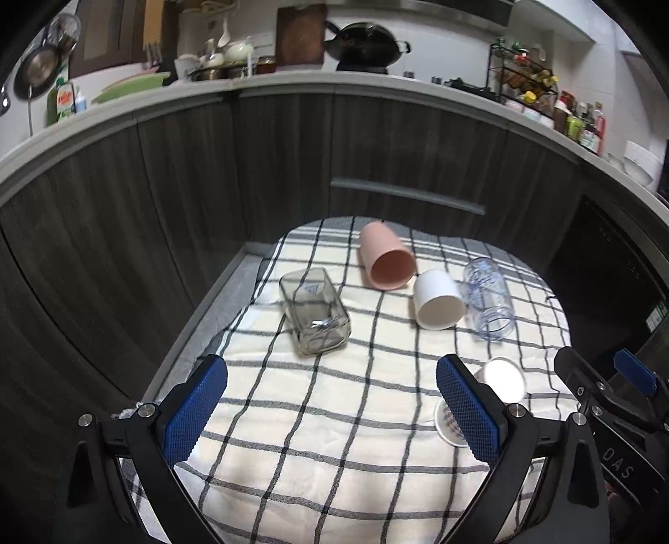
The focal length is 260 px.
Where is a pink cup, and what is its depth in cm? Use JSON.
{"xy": [389, 263], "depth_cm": 39.9}
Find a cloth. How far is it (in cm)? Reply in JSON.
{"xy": [326, 448], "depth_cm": 21.7}
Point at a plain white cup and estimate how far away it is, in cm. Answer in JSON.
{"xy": [437, 299], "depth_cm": 29.9}
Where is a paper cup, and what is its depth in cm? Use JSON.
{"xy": [500, 373], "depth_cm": 18.6}
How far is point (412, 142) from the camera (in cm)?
72.4
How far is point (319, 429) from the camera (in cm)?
23.2
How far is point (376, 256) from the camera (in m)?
0.351
